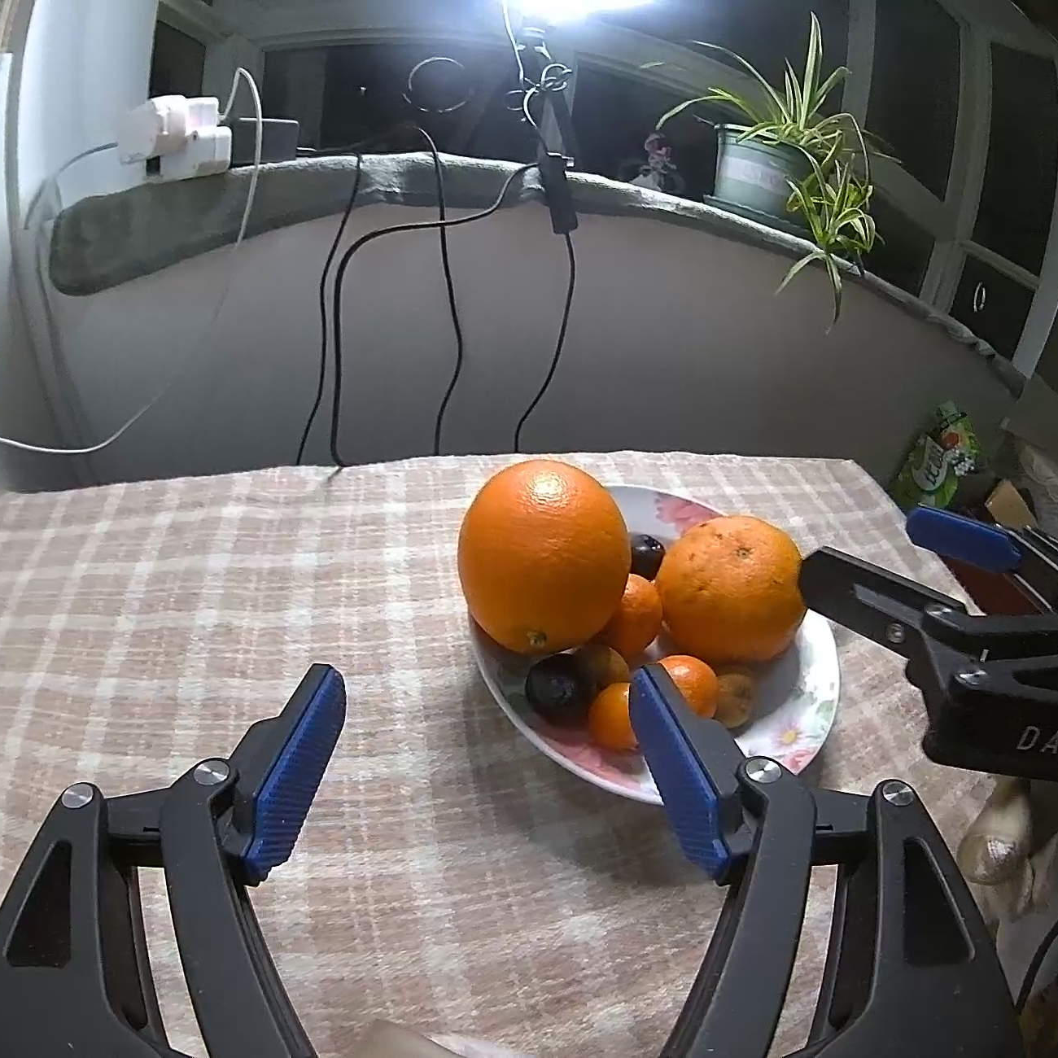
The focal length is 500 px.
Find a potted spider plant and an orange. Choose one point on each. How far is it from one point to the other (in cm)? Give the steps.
Potted spider plant: at (789, 170), depth ≈ 35.0 cm
Orange: at (544, 556), depth ≈ 16.0 cm
Gap in the image plane ≈ 50.0 cm
Depth gap = 35.0 − 16.0 = 19.0 cm
Straight-line distance = √(gap in the image plane² + depth gap²) = √(50.0² + 19.0²) = 53.5 cm
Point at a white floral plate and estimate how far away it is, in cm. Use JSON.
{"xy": [789, 729], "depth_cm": 17.5}
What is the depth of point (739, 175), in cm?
39.8
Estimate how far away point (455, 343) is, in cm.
41.6
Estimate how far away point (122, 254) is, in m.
0.282
